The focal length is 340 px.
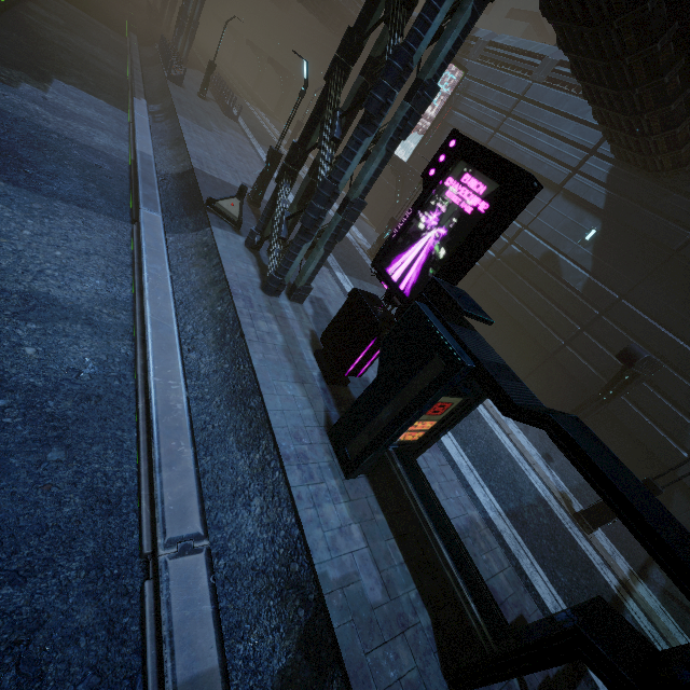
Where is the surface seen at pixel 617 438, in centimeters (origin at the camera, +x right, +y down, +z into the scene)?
(1135, 389, 1438)

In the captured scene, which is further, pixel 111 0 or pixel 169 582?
pixel 111 0

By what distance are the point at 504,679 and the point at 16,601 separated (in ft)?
20.3

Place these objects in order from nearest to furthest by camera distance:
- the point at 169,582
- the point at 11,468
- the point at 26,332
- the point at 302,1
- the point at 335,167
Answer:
1. the point at 169,582
2. the point at 11,468
3. the point at 26,332
4. the point at 335,167
5. the point at 302,1

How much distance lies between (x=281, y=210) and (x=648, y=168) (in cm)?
1535

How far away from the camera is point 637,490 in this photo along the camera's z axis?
14.2ft

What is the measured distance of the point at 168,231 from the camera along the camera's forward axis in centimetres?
1177

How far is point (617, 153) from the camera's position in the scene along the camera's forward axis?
1481cm

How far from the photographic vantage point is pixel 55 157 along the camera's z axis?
37.3 feet

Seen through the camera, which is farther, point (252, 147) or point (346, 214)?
point (252, 147)

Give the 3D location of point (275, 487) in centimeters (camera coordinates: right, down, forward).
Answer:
(-125, 257, 620)

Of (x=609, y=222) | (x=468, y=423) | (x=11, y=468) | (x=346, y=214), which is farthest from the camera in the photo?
(x=609, y=222)

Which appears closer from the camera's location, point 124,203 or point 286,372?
point 286,372

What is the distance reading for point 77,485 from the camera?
528 centimetres

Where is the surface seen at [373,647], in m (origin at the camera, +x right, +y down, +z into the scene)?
(0.41, 4.31, 4.92)

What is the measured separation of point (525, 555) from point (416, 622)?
426cm

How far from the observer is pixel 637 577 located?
416 inches

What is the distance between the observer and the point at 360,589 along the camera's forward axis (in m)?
5.43

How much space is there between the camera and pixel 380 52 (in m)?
9.30

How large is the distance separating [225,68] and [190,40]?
2561cm

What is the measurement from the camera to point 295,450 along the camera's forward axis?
6.72m

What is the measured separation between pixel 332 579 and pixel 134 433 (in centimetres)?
430

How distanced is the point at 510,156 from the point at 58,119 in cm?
2149
